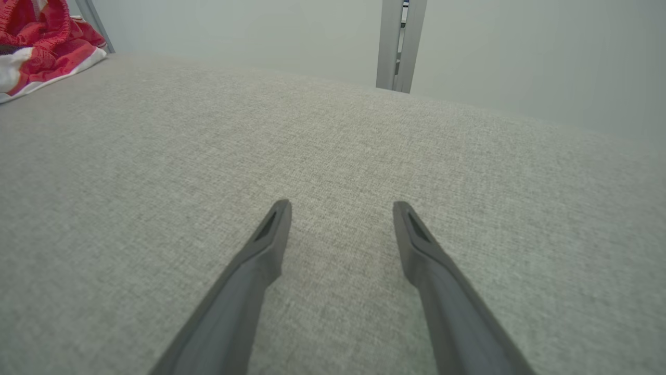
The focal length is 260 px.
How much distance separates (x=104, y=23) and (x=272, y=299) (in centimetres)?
118.3

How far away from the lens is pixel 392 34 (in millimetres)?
488

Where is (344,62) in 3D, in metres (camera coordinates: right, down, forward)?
(0.025, -0.271, 0.558)

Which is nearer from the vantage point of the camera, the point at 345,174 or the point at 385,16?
the point at 345,174

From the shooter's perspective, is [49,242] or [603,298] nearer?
[603,298]

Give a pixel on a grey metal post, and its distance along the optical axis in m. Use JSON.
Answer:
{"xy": [398, 47], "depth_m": 0.499}

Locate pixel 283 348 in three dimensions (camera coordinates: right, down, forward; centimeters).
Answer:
(-1.5, 5.1, 7.9)

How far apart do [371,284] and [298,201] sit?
0.171ft

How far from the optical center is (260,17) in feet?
1.885

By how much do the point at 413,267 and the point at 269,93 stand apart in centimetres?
20.4

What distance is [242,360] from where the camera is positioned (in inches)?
2.40

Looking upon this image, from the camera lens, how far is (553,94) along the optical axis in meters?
0.427

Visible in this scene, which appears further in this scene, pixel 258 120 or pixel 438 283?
pixel 258 120

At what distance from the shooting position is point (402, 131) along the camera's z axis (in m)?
0.178

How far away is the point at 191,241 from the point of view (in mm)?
109

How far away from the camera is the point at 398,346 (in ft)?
0.260

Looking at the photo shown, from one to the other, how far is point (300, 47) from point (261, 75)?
0.356 metres

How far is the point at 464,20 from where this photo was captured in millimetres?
424
